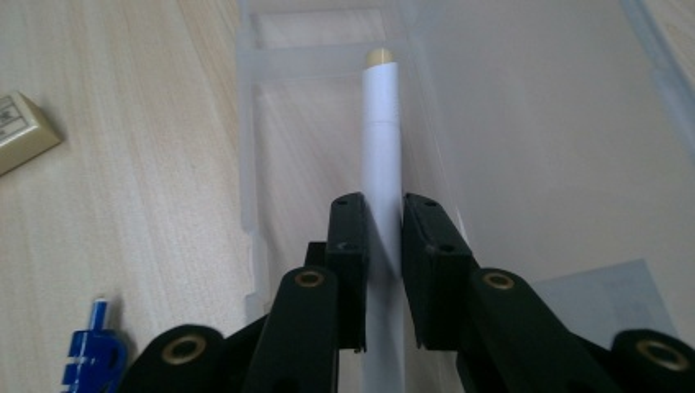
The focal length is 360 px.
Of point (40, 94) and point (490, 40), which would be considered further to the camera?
point (490, 40)

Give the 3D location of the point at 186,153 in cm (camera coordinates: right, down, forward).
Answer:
(-6.7, -1.8, 14.8)

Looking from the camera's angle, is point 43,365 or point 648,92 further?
point 648,92

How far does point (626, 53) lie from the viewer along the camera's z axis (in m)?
0.181

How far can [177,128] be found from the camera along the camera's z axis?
15.2 cm

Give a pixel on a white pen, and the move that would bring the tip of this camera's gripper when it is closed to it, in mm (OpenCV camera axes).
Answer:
(382, 154), offset (0, -17, -21)

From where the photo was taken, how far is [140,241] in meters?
0.134

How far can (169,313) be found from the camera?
126 mm

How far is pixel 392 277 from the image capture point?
0.279 ft

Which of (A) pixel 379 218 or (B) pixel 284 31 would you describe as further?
(B) pixel 284 31

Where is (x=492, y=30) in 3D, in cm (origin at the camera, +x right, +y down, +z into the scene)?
(7.5, -8.5, 18.1)

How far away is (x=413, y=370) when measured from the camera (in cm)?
11.1

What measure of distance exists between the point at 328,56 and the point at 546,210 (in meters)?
0.119

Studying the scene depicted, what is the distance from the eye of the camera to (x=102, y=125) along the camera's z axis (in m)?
0.150

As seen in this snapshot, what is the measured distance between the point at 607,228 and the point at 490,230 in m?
0.050

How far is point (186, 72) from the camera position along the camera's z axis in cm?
16.2

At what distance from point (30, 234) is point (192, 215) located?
0.059 meters

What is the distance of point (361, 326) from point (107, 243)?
0.111 metres
